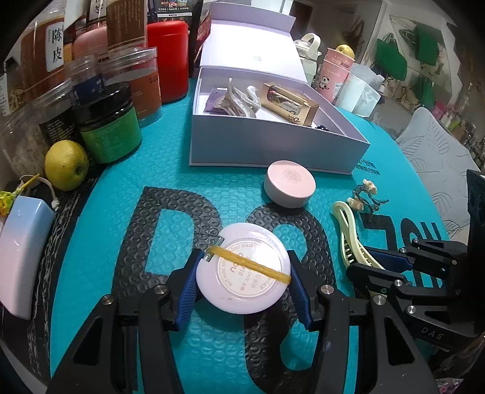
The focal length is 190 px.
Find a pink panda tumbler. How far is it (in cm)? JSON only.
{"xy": [332, 75], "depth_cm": 37.9}
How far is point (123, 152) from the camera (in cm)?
17.1
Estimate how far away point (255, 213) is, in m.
0.166
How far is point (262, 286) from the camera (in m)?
0.093
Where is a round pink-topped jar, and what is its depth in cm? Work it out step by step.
Pixel: (289, 183)
Edges: (266, 172), (311, 196)
Size in pixels = sqrt((311 - 266)^2 + (196 - 172)^2) = 51 px
Actual size: about 4.7 cm
Distance = focal length * actual size / size in pixels = 190 * 4.7 / 51 = 17.5 cm
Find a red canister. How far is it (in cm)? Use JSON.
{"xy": [167, 60], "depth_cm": 21.0}
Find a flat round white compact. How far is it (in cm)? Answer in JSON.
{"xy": [242, 270], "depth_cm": 9.7}
